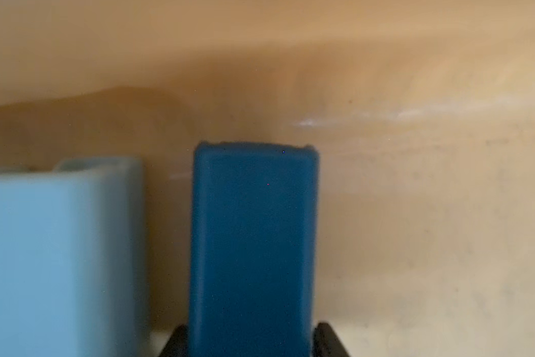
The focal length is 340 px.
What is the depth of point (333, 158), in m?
0.110
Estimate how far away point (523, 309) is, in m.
0.115
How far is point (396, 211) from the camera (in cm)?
11.2
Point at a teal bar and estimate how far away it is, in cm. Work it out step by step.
Location: (252, 239)
Edge pixels: (189, 289), (313, 290)
Span in pixels = √((313 − 189)² + (290 − 289)²) = 124 px
Real span ≈ 2.9 cm
Depth = focal length × real span ÷ span in pixels = 340 × 2.9 ÷ 124 = 8.0 cm
